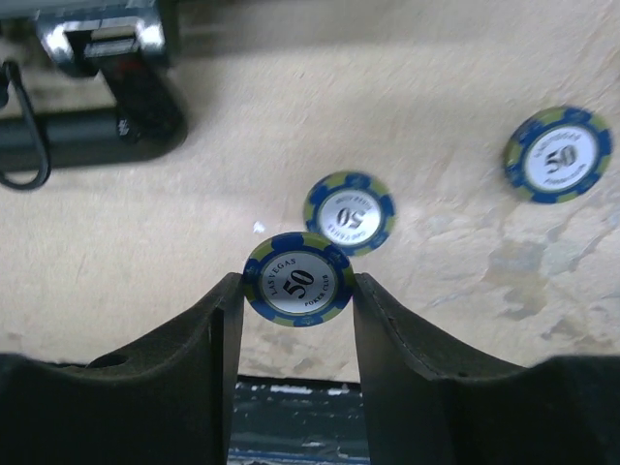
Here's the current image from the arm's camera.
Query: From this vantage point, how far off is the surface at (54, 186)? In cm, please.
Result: 19.0 centimetres
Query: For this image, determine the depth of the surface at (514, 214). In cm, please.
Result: 18.9 centimetres
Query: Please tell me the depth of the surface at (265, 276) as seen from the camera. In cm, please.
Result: 14.6 centimetres
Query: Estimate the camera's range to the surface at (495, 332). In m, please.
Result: 0.221 metres
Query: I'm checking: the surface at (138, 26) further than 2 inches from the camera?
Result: Yes
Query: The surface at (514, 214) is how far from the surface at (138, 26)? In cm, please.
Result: 16.4 centimetres
